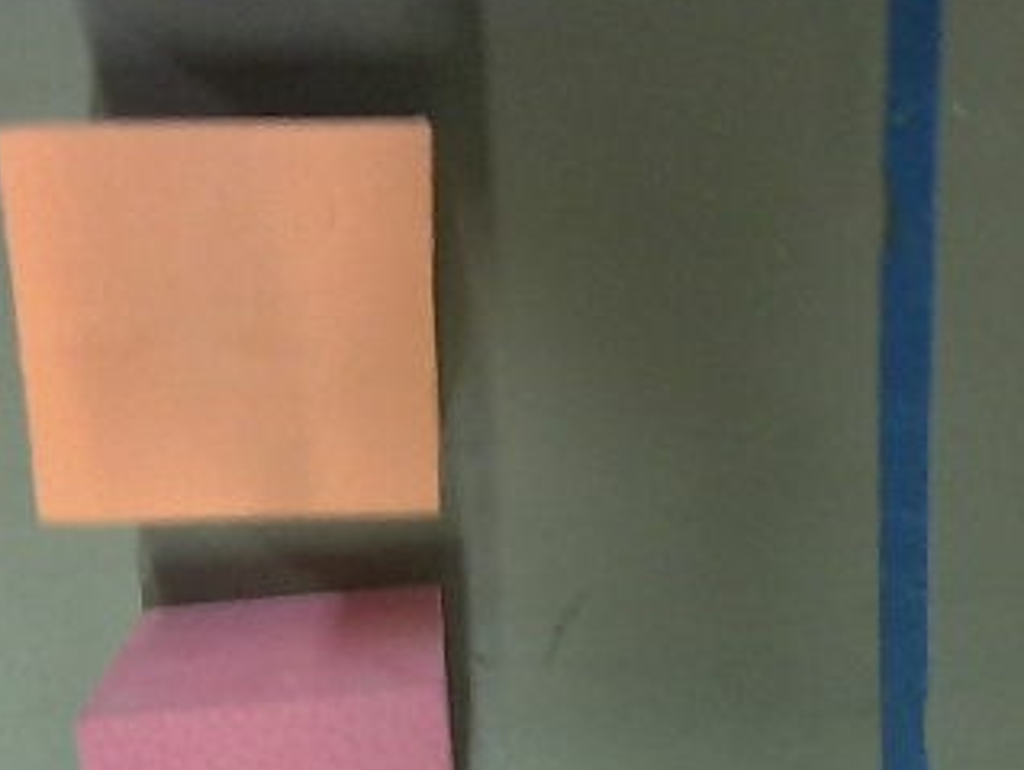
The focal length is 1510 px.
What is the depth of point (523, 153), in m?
0.271
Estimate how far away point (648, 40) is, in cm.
26.6
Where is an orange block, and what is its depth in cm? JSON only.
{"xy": [223, 281], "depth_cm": 21.7}
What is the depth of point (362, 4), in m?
0.261
